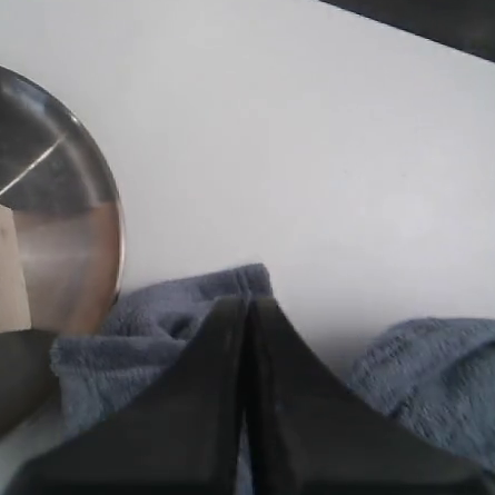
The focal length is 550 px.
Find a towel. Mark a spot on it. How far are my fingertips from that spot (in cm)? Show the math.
Where the fingertips would meet: at (246, 365), depth: about 12.0 cm
Towel: at (102, 369), depth: about 28.2 cm
Forward = object depth - fingertip depth = 28.2 - 12.0 = 16.2 cm
Right of the fingertips: about -7.1 cm
Down from the fingertips: about 4.7 cm
Straight-line distance = sqrt(forward^2 + right^2 + down^2) = sqrt(16.2^2 + (-7.1)^2 + 4.7^2) = 18.3 cm
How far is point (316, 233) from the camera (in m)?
0.364
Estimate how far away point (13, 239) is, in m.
0.346
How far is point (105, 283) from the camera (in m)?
0.349
